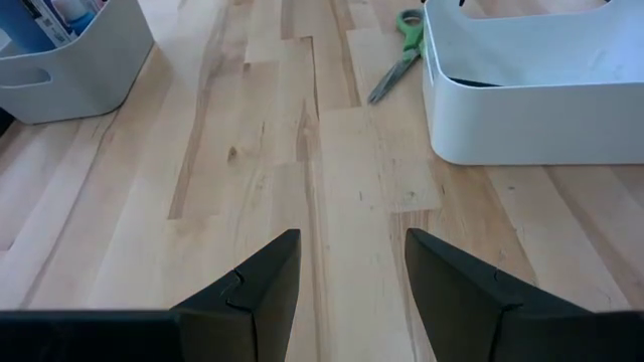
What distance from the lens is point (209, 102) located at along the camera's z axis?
1.136ft

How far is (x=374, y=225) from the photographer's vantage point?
0.766 feet

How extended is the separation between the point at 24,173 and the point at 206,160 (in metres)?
0.18

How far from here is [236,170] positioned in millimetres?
281

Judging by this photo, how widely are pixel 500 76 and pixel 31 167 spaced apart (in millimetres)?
466

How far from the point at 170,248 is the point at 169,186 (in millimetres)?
61

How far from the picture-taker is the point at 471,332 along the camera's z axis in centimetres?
6.8

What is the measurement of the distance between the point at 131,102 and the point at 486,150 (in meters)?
0.37

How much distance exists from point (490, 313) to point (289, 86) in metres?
0.32

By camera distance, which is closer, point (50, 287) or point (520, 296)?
point (520, 296)

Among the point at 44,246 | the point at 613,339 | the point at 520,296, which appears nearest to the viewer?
the point at 613,339

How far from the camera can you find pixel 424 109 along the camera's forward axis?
11.91 inches

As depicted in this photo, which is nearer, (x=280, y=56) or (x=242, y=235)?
(x=242, y=235)

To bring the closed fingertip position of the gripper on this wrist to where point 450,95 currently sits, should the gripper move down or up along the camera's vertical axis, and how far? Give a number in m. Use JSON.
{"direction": "up", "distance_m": 0.077}

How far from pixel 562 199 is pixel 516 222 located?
0.04m

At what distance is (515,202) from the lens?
23.1cm

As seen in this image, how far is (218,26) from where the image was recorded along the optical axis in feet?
1.51

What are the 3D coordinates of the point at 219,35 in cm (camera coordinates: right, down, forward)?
(-14.4, -20.3, 44.3)

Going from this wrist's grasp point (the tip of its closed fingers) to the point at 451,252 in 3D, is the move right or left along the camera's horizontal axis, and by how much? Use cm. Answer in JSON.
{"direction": "right", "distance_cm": 2.3}

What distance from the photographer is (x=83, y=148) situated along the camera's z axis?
1.054 ft

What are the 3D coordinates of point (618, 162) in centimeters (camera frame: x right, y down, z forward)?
(21.9, -1.6, 24.1)

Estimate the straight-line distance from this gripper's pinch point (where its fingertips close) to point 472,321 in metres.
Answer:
0.05

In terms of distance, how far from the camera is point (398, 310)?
7.75 inches

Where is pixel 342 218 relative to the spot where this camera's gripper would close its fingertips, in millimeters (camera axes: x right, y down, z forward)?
(3, 6, 131)

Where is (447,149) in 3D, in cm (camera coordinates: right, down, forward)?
(9.3, -2.6, 24.8)

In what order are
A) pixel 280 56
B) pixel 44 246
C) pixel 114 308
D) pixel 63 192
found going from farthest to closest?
1. pixel 280 56
2. pixel 63 192
3. pixel 44 246
4. pixel 114 308

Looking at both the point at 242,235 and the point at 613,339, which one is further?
the point at 242,235
